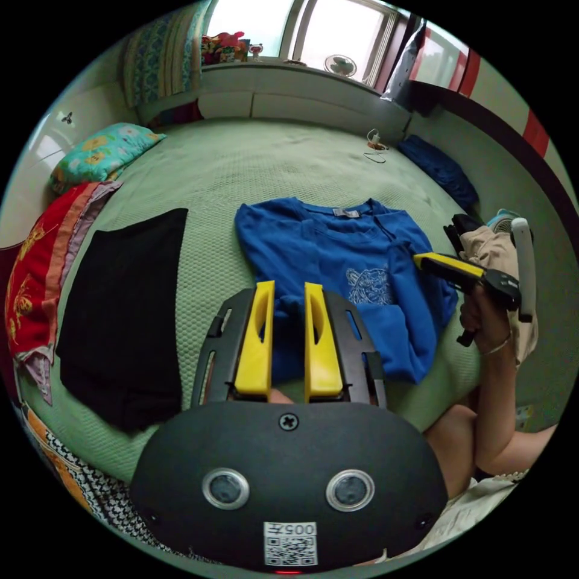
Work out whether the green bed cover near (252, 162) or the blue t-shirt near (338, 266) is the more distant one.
The green bed cover is the more distant one.
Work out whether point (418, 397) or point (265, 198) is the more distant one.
Point (265, 198) is the more distant one.
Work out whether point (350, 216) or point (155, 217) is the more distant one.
Point (350, 216) is the more distant one.
